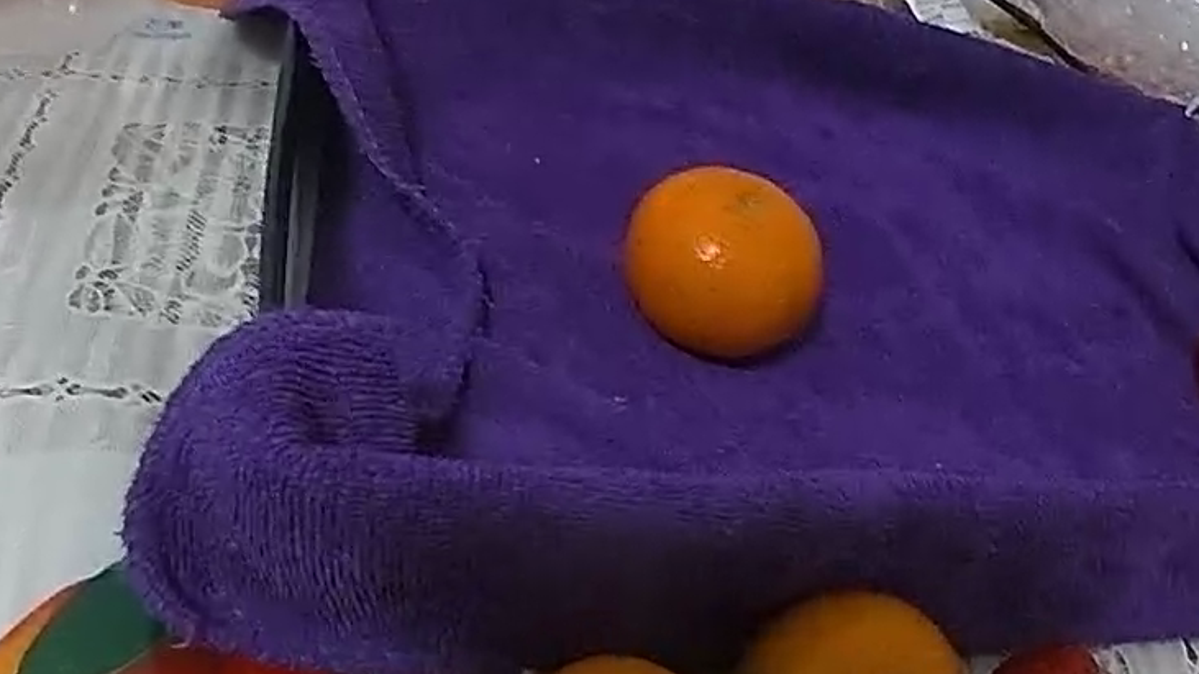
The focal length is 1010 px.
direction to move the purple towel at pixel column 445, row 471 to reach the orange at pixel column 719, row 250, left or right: right
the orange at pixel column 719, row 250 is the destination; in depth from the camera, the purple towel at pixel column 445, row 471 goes farther
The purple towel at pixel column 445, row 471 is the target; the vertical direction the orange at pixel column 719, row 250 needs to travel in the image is down.
